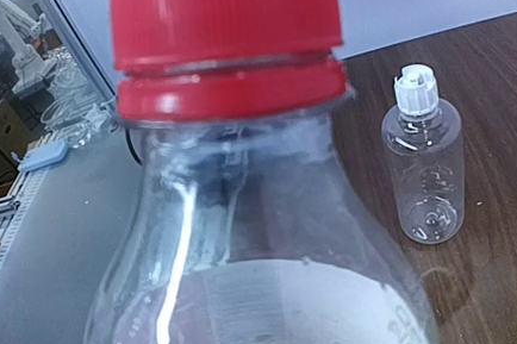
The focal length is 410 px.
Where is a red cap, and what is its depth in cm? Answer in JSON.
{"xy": [228, 27], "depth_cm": 5.0}
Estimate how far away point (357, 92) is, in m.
0.604
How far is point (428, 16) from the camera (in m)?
0.671
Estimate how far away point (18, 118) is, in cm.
274.4
